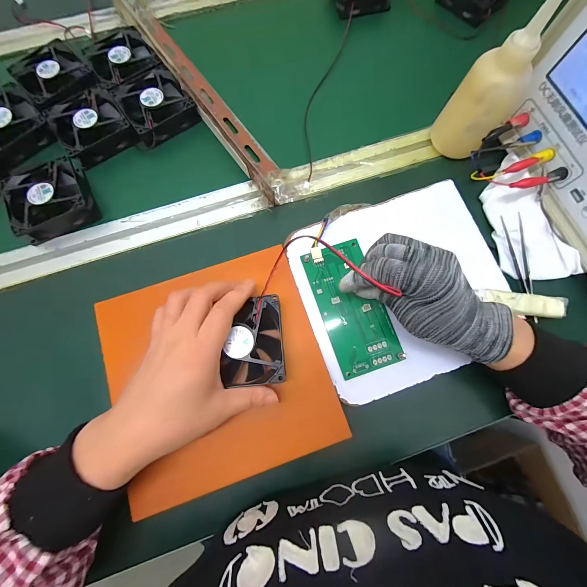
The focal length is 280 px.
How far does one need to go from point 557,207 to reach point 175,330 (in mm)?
417

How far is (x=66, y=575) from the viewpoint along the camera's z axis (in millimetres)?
198

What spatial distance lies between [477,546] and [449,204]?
0.998 feet

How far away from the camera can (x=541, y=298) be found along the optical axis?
0.288 meters

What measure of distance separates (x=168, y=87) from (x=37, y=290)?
0.345 metres

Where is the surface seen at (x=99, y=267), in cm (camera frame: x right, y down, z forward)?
(-37.1, -5.0, 53.8)

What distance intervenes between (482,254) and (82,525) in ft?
1.399

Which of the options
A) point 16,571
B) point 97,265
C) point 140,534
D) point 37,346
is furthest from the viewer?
point 97,265

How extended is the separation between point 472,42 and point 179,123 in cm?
43.2

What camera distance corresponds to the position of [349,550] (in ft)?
0.592

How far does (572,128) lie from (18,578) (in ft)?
1.857

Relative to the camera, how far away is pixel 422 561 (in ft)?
0.541

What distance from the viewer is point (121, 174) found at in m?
0.364

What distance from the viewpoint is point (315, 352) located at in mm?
276

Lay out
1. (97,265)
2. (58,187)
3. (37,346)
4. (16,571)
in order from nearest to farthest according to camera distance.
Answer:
(16,571), (58,187), (37,346), (97,265)

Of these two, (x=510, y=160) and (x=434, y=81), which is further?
(x=434, y=81)

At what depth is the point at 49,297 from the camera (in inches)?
17.19

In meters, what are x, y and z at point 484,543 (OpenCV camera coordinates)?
(0.117, 0.154, 0.173)

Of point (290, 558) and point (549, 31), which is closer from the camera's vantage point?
point (290, 558)

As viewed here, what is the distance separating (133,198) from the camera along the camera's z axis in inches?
15.14

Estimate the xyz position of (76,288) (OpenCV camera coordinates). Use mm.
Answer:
(-382, -9, 494)

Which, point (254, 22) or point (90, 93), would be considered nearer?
point (90, 93)

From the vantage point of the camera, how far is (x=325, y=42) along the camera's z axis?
46.8 centimetres
